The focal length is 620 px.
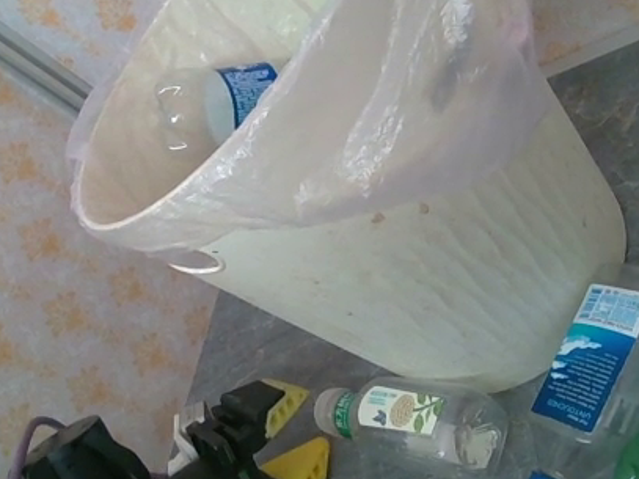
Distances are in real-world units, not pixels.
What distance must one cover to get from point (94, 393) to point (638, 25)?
2.245 feet

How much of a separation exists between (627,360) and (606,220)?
0.341 feet

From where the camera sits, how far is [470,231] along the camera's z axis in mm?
325

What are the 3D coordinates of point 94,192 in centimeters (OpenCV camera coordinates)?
(-14.1, -2.9, 38.3)

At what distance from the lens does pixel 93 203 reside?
0.37 meters

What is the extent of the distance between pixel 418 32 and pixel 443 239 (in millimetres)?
113

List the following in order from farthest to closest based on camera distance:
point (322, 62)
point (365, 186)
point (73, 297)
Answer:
point (73, 297)
point (365, 186)
point (322, 62)

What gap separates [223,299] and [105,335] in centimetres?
15.5

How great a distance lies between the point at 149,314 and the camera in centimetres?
80.7

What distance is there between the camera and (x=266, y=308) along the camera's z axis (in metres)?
0.38

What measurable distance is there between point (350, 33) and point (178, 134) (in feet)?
0.81

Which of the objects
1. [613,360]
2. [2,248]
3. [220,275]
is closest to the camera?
[220,275]

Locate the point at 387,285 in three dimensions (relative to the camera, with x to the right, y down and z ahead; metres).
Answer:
(0.036, 0.025, 0.330)

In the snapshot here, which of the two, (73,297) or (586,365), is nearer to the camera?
(586,365)

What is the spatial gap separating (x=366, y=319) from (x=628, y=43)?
0.37 m

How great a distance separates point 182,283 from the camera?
85.6 cm

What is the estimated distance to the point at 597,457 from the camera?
0.35m

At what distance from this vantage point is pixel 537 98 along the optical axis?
0.920ft

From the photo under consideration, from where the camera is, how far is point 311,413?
573 millimetres

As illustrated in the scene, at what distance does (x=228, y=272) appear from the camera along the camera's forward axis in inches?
12.69

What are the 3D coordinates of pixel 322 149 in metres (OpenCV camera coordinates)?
(0.001, -0.036, 0.255)

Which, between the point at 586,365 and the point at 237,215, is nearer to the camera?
the point at 237,215

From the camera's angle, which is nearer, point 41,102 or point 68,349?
point 68,349
